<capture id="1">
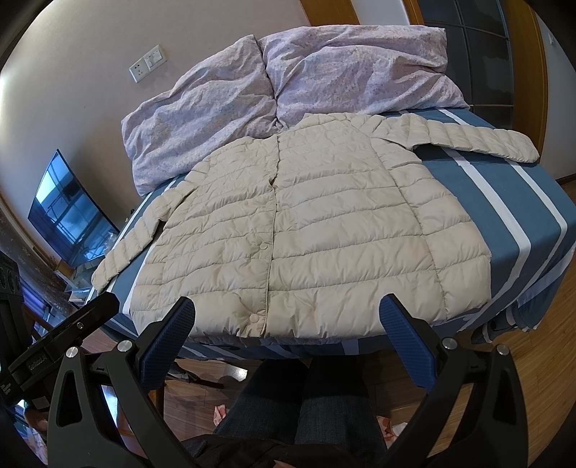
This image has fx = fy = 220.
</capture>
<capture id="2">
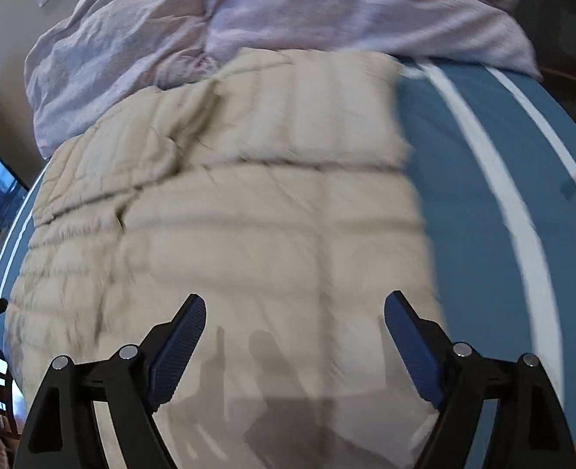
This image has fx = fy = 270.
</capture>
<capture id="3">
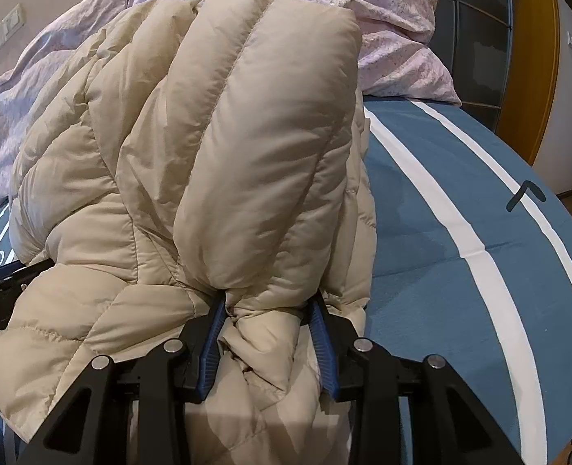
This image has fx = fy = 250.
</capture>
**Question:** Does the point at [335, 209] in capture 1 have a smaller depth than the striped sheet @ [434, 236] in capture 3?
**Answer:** no

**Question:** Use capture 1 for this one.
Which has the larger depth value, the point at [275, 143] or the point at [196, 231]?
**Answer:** the point at [275, 143]

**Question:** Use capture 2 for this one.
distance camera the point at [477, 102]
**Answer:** ~24.0 centimeters

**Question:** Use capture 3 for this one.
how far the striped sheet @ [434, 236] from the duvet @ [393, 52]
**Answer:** ~32.7 centimeters

